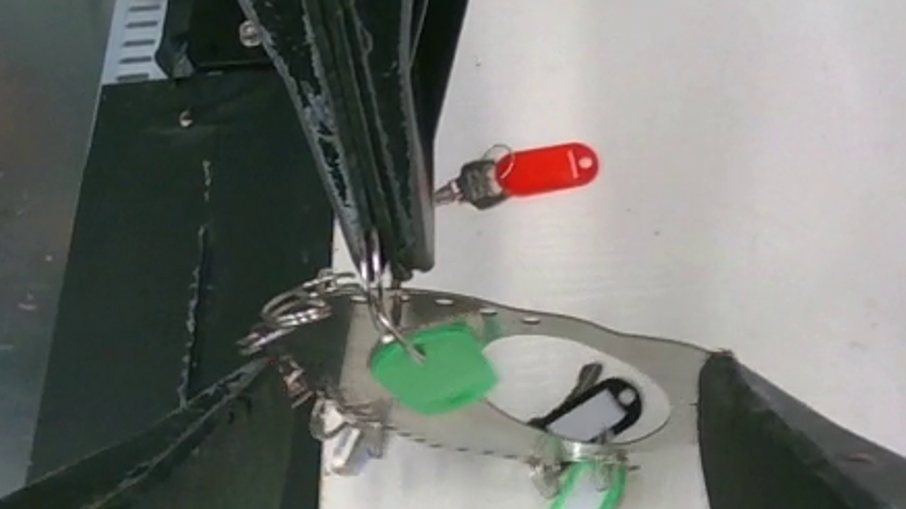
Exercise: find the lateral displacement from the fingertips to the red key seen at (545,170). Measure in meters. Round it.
Right by 0.02 m.
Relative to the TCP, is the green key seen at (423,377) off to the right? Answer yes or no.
No.
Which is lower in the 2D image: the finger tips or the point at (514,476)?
The point at (514,476).
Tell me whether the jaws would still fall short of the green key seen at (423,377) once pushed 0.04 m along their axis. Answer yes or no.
No.
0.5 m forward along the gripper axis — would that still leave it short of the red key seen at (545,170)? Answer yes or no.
No.
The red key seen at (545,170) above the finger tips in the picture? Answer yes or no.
Yes.
